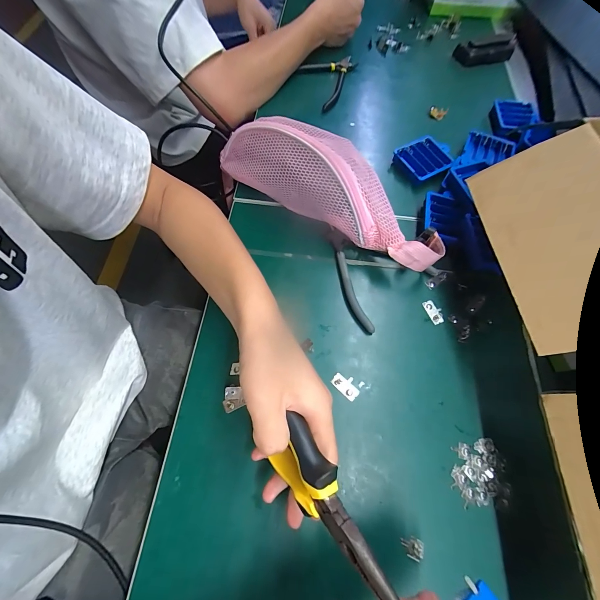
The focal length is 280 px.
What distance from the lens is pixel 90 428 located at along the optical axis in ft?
1.075

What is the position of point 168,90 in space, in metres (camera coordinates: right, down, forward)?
(-0.192, -0.304, 0.408)

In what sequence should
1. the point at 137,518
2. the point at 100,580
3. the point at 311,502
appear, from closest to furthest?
the point at 311,502
the point at 100,580
the point at 137,518

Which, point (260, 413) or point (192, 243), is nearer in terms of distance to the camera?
point (260, 413)

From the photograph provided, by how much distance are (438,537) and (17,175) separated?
1.462ft

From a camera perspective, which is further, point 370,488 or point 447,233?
point 447,233

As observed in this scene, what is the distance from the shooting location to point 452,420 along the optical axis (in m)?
0.284

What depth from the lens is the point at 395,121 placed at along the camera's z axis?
459mm

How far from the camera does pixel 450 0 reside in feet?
1.892

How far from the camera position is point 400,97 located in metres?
0.480

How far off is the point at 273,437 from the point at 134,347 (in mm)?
291

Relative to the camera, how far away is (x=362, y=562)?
0.502 feet

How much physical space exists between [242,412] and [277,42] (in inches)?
20.74

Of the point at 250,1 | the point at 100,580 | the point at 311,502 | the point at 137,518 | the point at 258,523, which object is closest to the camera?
the point at 311,502

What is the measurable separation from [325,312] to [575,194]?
0.265 metres

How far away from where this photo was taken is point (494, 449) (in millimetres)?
272

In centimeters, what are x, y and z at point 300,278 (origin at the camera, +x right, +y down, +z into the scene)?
(0.1, -2.6, 34.1)

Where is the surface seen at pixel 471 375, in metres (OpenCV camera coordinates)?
(0.186, 0.082, 0.304)

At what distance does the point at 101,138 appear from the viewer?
0.241 metres

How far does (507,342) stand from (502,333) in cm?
1.1

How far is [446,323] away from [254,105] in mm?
423

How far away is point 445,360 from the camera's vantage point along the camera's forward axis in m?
0.309

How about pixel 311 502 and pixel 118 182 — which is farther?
pixel 118 182
